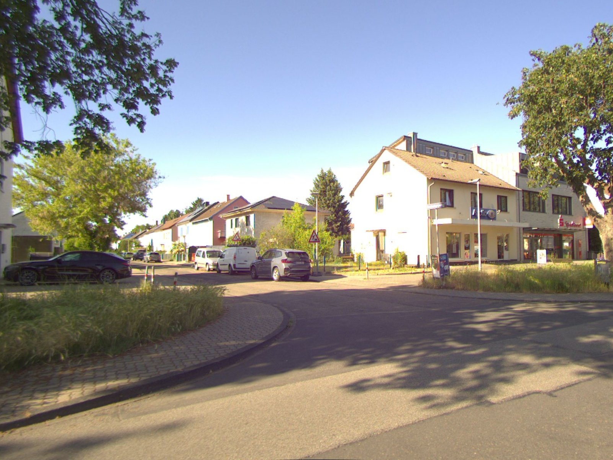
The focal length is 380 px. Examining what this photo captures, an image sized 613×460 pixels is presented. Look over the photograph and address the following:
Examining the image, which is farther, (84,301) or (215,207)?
(215,207)

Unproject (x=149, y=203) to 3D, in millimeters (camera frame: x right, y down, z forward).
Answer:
(-16010, -2554, 39219)

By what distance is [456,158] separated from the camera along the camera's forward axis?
3447 centimetres

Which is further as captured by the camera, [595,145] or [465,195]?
[465,195]

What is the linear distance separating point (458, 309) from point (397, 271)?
12.2 metres

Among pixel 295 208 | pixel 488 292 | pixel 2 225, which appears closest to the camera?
pixel 488 292

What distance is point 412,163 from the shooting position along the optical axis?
27.2 m

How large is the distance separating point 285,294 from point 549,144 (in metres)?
11.2

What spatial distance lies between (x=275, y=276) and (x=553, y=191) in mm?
31611

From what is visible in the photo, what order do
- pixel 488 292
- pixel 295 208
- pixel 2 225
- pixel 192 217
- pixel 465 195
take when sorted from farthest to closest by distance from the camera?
pixel 192 217 → pixel 295 208 → pixel 465 195 → pixel 2 225 → pixel 488 292

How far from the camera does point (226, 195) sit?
201ft

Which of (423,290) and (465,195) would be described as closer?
(423,290)

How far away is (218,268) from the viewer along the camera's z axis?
2691 centimetres

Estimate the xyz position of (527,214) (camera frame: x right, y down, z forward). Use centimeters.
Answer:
(2006, -132, 3341)

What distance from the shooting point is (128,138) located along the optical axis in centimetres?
3886

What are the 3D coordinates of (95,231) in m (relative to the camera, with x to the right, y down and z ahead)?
(-21.01, 0.17, 38.44)

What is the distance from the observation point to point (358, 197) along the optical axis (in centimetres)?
3278

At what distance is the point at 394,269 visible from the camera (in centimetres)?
2098

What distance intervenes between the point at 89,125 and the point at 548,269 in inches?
633

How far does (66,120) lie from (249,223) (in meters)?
34.6

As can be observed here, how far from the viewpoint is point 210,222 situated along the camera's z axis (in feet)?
183

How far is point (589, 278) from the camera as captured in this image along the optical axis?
1255 centimetres

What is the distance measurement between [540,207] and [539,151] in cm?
2186
